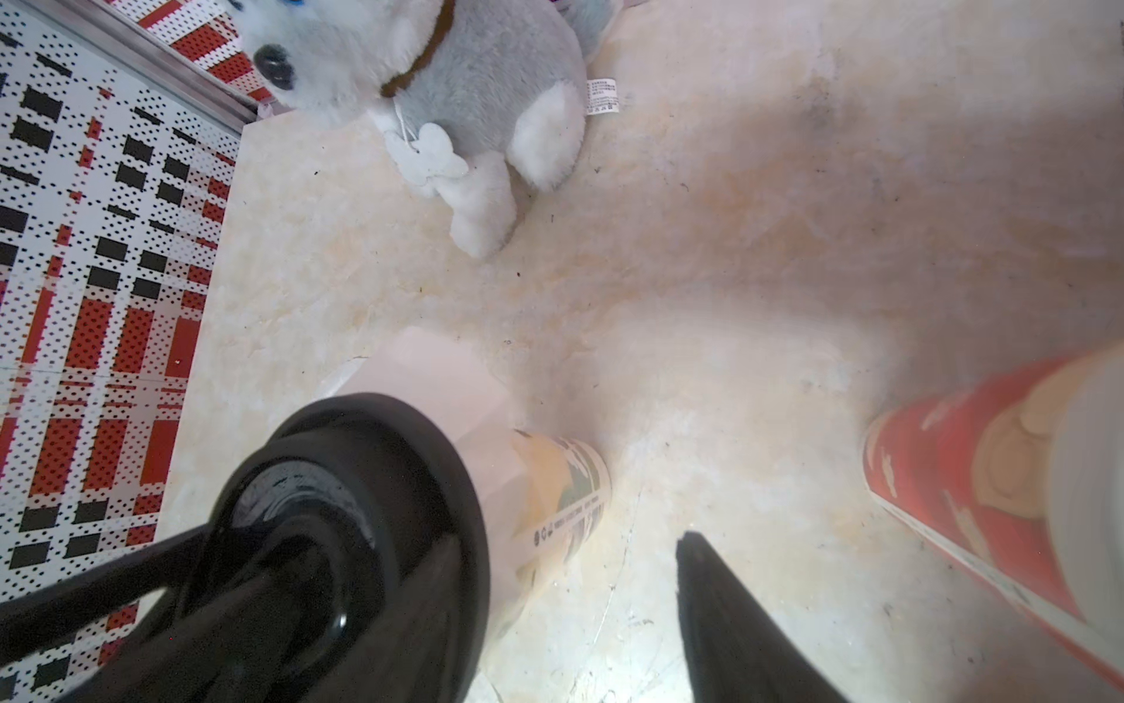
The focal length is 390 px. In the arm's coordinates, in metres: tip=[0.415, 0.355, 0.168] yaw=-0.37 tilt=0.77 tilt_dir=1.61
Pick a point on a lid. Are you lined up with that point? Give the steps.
Lid: at (364, 487)
Going straight down, the gripper lands at: (662, 495)
Offset right in the image ~ -0.037 m
Offset up in the image ~ 0.018 m
Image right, in the arm's axes = (cos(yaw), sin(yaw)) = (cos(-0.37), sin(-0.37)) = (0.932, -0.362)
Image up, in the arm's axes = (-sin(yaw), cos(yaw)) = (0.362, 0.932)
Move = offset right * image right + offset up * image up = -0.037 * (0.932, -0.362) + 0.018 * (0.362, 0.932) = (-0.028, 0.030) m
New position = tip + move = (0.415, 0.355) + (-0.028, 0.030) = (0.387, 0.385) m
Distance to move = sqrt((-0.028)**2 + 0.030**2) = 0.041 m
Lined up (within 0.02 m)? 0.041 >= 0.02, so no
